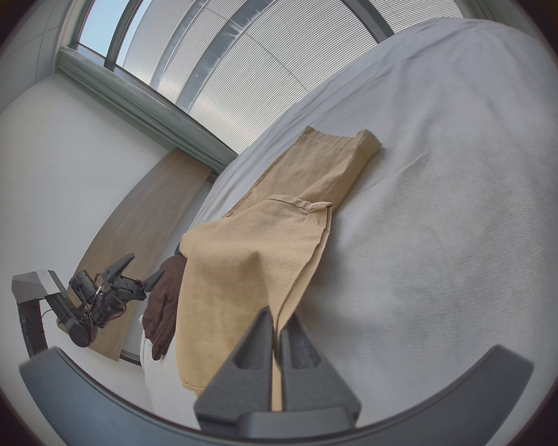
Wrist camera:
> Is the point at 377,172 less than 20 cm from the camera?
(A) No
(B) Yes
(B)
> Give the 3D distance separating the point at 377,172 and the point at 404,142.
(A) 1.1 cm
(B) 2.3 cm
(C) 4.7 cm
(C)
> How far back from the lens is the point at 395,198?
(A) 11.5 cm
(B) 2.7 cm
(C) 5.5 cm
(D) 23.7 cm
(A)
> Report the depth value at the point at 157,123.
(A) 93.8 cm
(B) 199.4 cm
(A)
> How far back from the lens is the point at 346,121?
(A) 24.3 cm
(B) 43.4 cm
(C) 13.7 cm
(A)
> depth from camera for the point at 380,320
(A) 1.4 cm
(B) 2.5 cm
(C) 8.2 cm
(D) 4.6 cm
(C)
